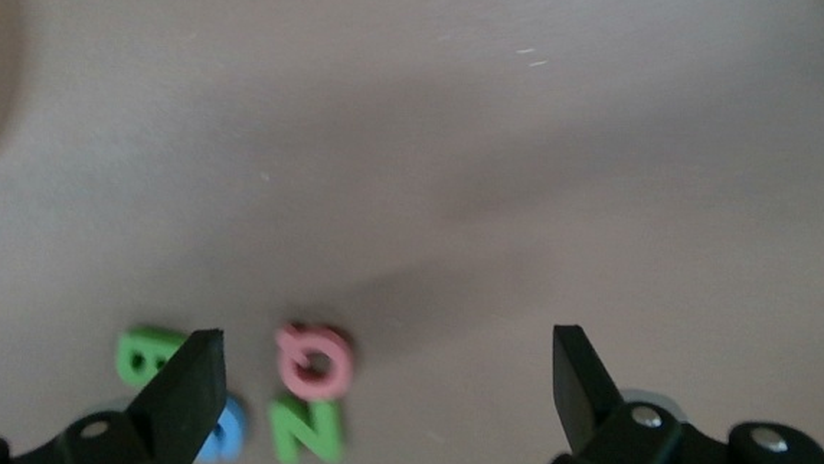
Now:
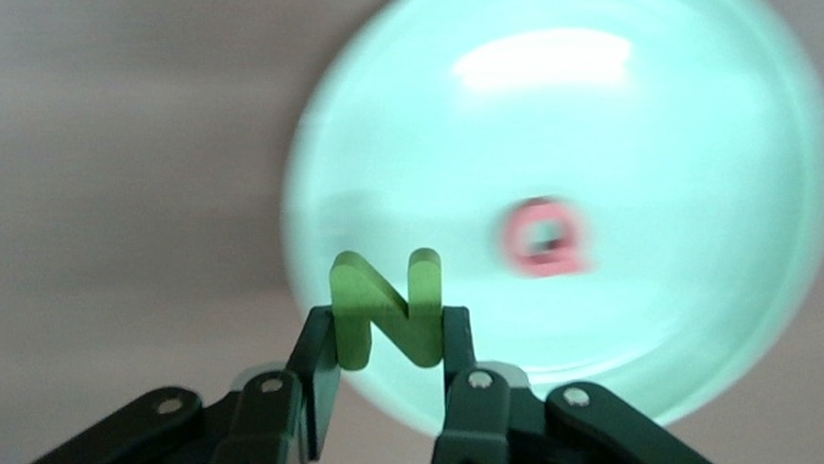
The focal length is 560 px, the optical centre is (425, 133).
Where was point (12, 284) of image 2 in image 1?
[602, 115]
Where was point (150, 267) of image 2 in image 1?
[718, 60]
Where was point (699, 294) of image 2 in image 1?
out of view
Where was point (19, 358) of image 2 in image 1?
[622, 184]
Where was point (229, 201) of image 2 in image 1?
out of view
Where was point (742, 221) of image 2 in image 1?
out of view
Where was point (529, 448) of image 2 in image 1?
on the gripper
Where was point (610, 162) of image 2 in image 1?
out of view
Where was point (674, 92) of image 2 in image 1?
out of view
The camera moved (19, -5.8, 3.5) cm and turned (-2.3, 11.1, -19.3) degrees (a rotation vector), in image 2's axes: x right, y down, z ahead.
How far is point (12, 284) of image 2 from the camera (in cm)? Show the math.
In image 1: (602, 115)
Lens distortion: small
With the camera's turn undone = (602, 115) rotated by (2.3, -11.1, 19.3) degrees = (490, 133)
Disparity in x = 490 - 12 = 478 px
Pixels from centre = 490 - 425 = 65 px
Depth = (focal length * move right - pixels from centre * move ahead) / disparity = (560 * 19 - 65 * 3.5) / 478 = (10640 - 227.5) / 478 = 10412.5 / 478 = 21.8 cm
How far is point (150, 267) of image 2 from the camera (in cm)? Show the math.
In image 1: (718, 60)
Lens distortion: small
With the camera's turn undone = (718, 60) rotated by (2.3, -11.1, 19.3) degrees = (604, 120)
Disparity in x = 604 - 150 = 454 px
Pixels from centre = 604 - 425 = 179 px
Depth = (focal length * move right - pixels from centre * move ahead) / disparity = (560 * 19 - 179 * 3.5) / 454 = (10640 - 626.5) / 454 = 10013.5 / 454 = 22.1 cm
